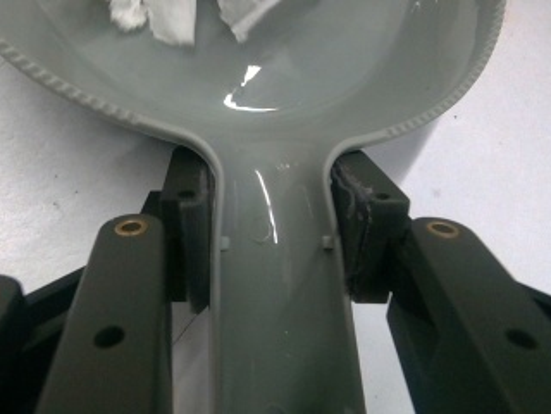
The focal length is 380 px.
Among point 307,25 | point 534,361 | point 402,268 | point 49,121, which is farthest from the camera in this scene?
point 307,25

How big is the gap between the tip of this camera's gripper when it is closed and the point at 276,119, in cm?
2.4

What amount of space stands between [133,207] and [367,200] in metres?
0.065

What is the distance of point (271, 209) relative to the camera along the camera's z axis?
0.305ft

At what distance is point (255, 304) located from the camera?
84mm

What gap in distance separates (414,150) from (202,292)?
9.4 centimetres

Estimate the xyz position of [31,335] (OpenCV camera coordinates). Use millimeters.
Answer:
(-41, 22, 59)

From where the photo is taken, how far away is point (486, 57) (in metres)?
0.117

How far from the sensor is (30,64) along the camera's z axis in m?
0.078

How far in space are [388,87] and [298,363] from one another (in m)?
0.091

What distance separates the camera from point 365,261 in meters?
0.084

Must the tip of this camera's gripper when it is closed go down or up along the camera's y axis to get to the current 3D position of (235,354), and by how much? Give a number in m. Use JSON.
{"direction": "down", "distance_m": 0.036}

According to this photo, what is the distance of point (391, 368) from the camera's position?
0.382 feet

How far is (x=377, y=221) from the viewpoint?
0.261ft

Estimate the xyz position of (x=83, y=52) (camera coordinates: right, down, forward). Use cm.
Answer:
(-5.5, -4.4, 10.2)

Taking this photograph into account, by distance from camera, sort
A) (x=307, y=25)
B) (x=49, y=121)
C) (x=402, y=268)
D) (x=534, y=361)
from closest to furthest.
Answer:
(x=534, y=361), (x=402, y=268), (x=49, y=121), (x=307, y=25)

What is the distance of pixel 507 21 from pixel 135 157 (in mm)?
166

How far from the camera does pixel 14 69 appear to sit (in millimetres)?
103

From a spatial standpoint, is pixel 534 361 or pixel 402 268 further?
pixel 402 268

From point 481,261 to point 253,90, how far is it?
8.0cm

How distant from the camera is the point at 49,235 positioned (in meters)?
0.096

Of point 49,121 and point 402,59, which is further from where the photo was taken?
point 402,59

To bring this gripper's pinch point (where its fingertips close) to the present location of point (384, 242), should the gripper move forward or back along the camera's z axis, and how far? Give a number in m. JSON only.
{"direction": "back", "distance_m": 0.026}

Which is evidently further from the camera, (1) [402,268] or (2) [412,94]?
(2) [412,94]

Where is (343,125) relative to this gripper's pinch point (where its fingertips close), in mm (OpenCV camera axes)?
(25, -20, 5)

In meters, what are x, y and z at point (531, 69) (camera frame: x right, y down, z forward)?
(0.106, -0.057, 0.166)

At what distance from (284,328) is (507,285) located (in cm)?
4.2
